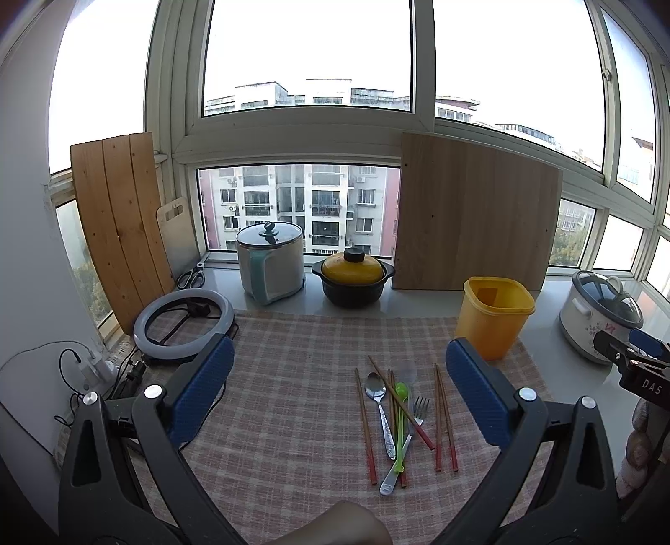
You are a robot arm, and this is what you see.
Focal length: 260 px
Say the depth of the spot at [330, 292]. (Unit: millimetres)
About 598 mm.
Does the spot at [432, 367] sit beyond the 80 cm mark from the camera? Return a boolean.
False
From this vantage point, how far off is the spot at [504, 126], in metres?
About 0.59 m.
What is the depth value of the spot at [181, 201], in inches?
About 26 in.
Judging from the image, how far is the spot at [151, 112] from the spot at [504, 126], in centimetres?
About 107 cm.
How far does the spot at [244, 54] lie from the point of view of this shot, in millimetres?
About 513 mm.
